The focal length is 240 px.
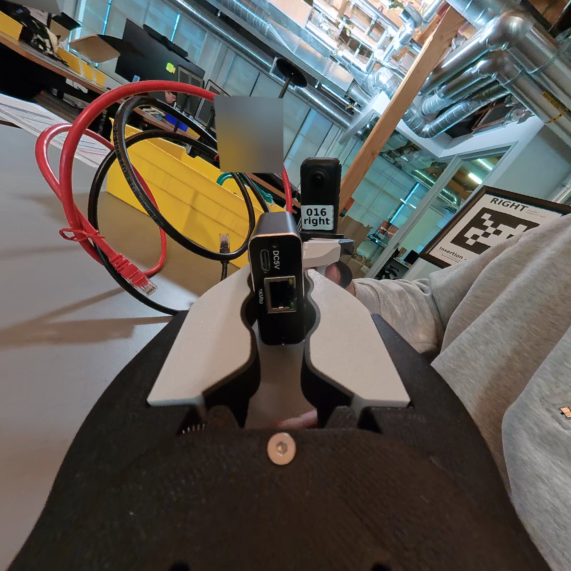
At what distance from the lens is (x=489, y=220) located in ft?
2.469

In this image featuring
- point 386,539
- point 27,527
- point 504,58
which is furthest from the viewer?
point 504,58

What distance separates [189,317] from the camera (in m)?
0.090

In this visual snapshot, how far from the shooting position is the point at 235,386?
6.8 centimetres

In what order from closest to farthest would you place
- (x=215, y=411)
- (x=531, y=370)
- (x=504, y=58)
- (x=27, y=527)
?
(x=215, y=411) < (x=27, y=527) < (x=531, y=370) < (x=504, y=58)

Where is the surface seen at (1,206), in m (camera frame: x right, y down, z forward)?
(-0.270, -0.075, 0.228)

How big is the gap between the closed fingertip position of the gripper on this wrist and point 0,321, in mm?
174

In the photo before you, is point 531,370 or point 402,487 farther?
point 531,370

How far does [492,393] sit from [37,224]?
1.587 feet

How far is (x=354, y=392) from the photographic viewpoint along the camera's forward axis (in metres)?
0.064

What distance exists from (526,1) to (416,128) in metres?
1.480

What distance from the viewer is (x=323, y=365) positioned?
0.072m

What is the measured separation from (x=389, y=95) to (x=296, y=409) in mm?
4403

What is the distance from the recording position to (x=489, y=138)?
292.3 cm

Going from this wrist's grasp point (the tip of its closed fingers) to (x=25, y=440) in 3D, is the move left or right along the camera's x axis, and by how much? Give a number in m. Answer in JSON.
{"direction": "left", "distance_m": 0.117}

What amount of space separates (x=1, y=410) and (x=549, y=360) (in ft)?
1.244

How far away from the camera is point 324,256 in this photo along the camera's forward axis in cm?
17.8

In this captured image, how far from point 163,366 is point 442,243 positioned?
0.936 meters

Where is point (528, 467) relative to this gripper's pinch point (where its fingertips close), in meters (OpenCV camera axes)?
(0.189, 0.150, 0.041)

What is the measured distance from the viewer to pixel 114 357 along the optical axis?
163mm

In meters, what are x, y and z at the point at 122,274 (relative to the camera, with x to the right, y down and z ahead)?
(-0.121, -0.008, 0.177)

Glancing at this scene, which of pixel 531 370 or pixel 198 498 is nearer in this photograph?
pixel 198 498

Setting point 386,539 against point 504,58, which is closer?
point 386,539

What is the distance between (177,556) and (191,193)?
38.8 centimetres

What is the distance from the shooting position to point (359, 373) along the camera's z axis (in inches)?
2.74

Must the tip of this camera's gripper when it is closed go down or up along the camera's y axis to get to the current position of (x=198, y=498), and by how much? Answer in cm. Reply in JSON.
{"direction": "down", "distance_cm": 4.8}

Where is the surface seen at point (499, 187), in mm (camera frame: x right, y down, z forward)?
(2261, -1037, 2528)
